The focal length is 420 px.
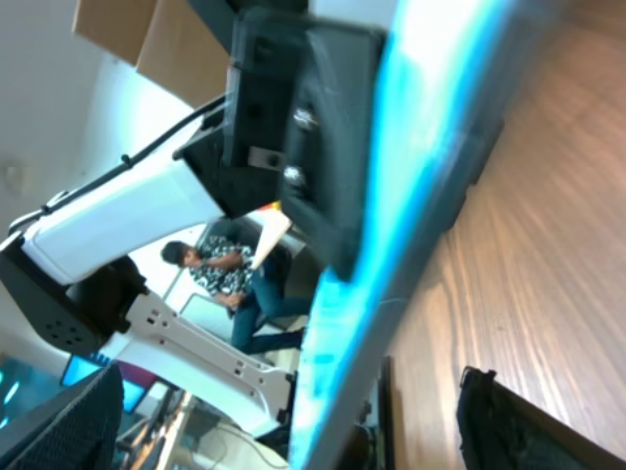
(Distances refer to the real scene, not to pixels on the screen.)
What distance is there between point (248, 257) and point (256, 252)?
173 millimetres

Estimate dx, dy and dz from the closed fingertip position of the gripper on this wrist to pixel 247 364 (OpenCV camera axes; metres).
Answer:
(-0.067, 0.107, 0.365)

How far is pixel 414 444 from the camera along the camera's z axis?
492mm

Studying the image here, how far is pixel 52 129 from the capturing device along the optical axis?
109.32 inches

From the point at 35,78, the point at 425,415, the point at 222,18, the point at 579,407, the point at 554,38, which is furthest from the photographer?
the point at 35,78

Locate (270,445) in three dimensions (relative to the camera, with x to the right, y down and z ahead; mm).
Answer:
(-47, 233, 465)

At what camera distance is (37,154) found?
287.3cm

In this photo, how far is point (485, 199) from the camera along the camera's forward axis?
616 millimetres

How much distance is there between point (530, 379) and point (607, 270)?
0.121 m

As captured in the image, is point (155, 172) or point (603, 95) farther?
point (603, 95)

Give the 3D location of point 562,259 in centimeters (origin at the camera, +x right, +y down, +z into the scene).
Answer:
(25.6, 2.5, 44.5)

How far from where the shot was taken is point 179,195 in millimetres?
275

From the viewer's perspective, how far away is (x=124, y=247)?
0.313 meters

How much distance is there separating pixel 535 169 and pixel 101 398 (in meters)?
0.588

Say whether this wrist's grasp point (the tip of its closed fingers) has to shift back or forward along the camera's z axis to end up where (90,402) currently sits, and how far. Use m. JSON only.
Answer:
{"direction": "back", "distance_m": 0.017}

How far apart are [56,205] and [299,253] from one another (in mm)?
2416

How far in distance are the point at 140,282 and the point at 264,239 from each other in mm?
2079

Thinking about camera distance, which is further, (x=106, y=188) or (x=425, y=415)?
(x=425, y=415)

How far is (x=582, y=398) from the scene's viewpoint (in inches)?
14.04

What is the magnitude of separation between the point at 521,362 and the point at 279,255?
225.5 centimetres

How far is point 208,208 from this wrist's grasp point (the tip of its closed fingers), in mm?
198

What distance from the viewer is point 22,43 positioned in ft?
8.174

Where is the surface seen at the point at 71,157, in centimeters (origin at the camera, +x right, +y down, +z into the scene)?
(-170.0, -54.6, 287.5)

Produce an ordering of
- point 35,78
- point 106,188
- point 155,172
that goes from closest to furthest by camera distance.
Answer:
point 155,172 < point 106,188 < point 35,78

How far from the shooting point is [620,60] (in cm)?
52.2

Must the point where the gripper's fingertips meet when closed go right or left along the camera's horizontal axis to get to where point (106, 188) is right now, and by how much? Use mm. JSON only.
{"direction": "left", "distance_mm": 142}

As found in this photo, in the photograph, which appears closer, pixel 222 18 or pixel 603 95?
pixel 222 18
